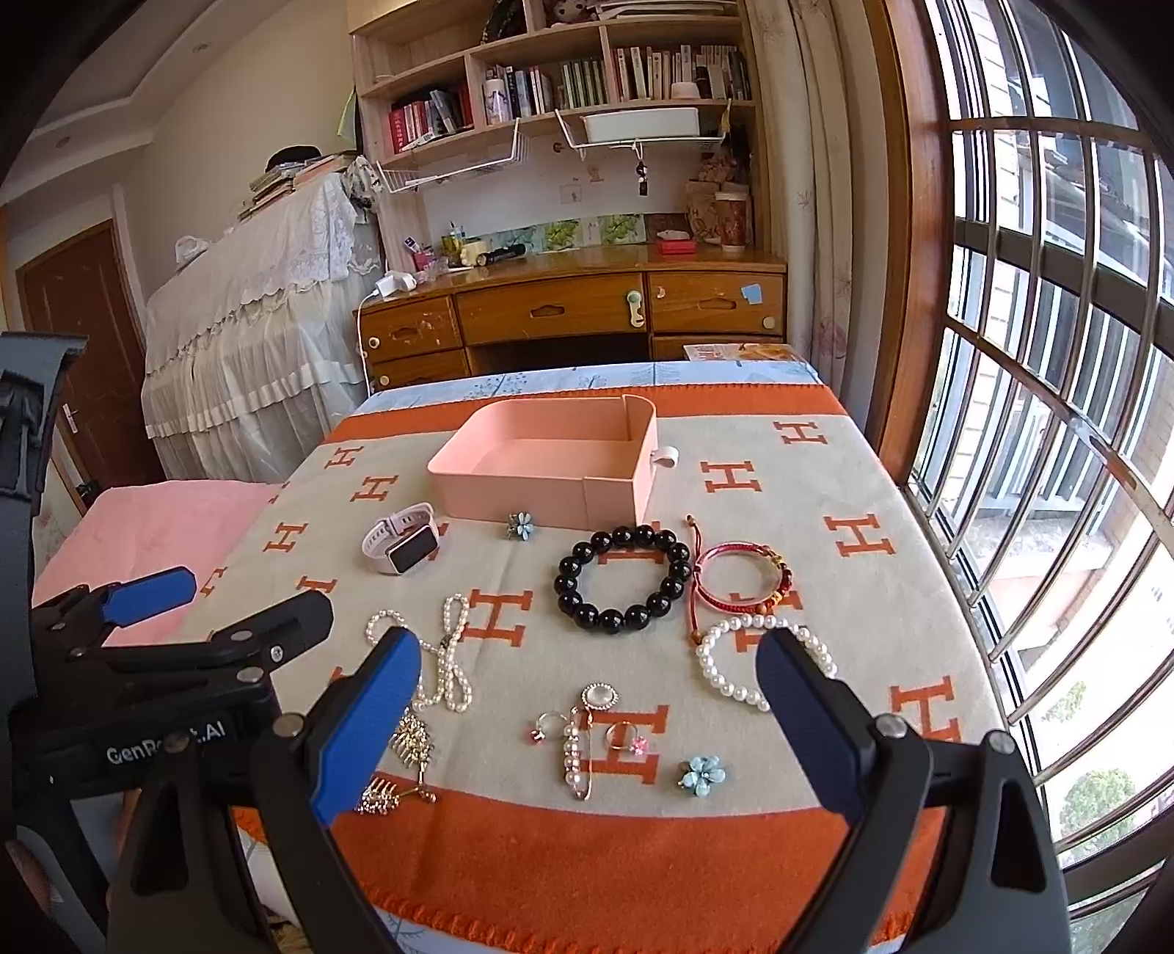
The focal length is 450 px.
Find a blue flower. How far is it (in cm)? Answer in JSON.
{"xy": [703, 770], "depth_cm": 17.8}
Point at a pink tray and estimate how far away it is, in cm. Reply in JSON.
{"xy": [572, 461], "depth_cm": 41.1}
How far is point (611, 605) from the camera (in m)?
0.280
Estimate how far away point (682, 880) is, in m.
0.145
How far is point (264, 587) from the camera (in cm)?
33.0
